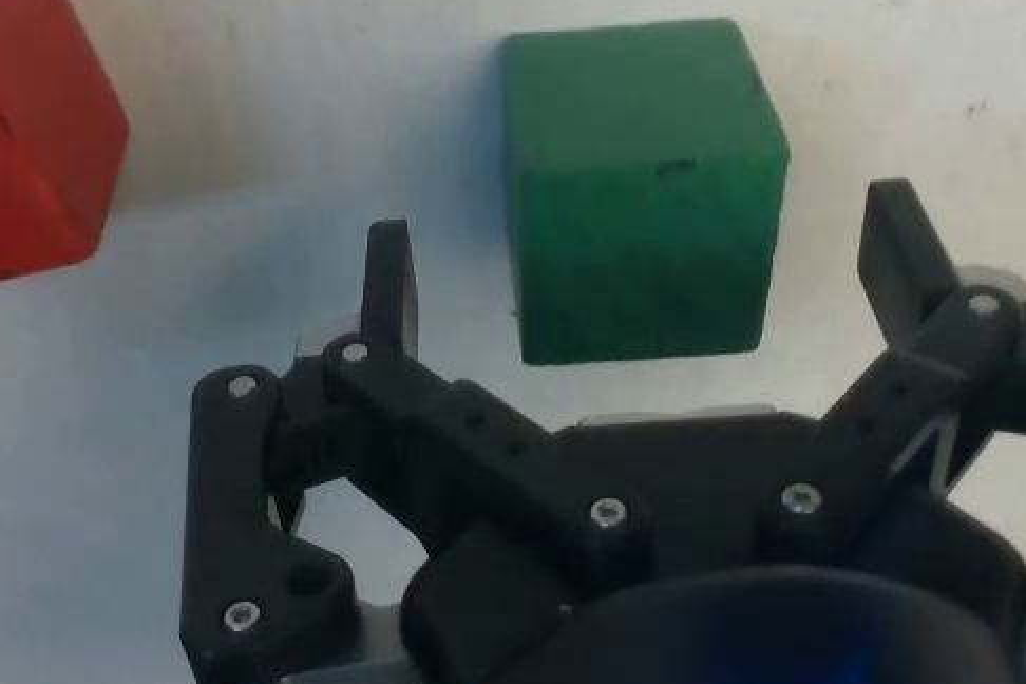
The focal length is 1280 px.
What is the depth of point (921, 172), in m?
0.29
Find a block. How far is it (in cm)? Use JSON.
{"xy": [640, 188], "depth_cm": 23.3}
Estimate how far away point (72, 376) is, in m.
0.33
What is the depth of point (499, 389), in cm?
33.4
